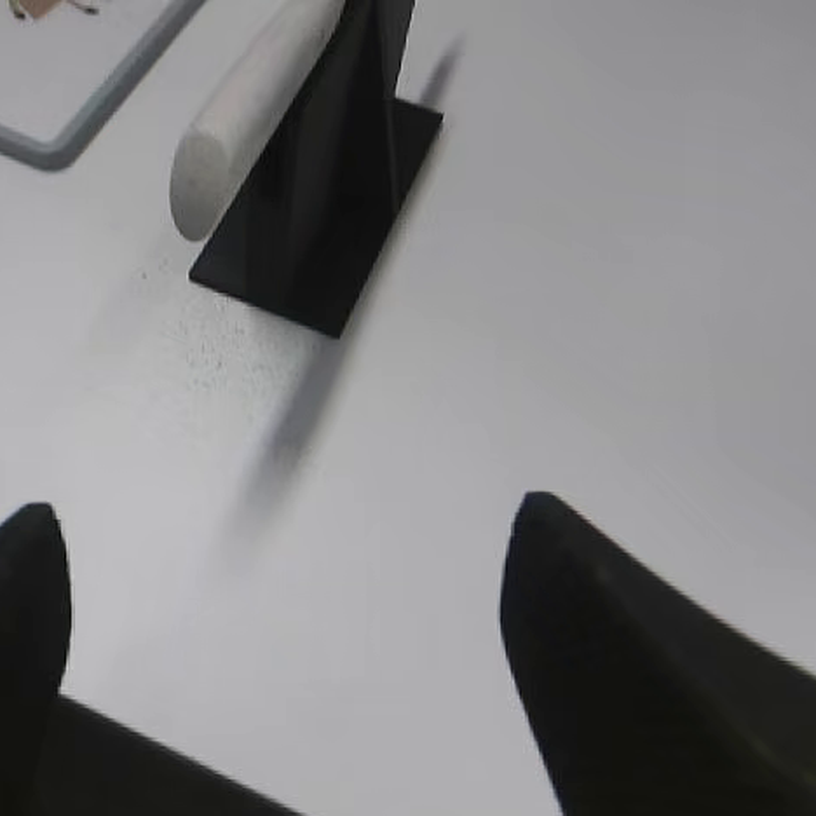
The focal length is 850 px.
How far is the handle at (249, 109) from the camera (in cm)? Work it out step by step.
Real span ≈ 2.3 cm
Edge pixels: (214, 88), (277, 126)
Span in pixels = √((277 − 214)² + (126 − 88)²) = 74 px
Distance from the camera = focal length × real span / span in pixels = 850 × 2.3 / 74 = 26.4 cm
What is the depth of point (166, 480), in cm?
35.9
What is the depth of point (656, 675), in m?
0.08
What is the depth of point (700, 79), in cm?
50.2
